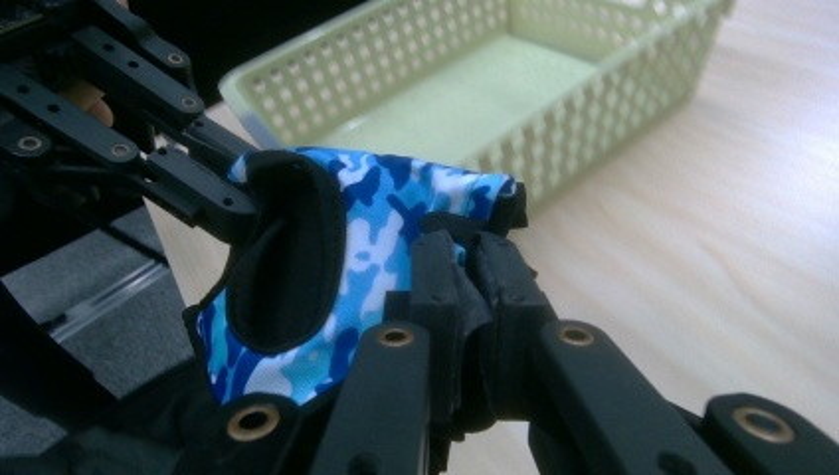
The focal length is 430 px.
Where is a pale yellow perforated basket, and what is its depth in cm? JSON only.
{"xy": [507, 86], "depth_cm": 37.3}
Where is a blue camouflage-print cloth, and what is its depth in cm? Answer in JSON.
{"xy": [396, 189], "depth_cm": 10.3}
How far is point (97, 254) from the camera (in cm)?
133.7
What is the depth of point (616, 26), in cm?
34.2
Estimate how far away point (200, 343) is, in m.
0.101
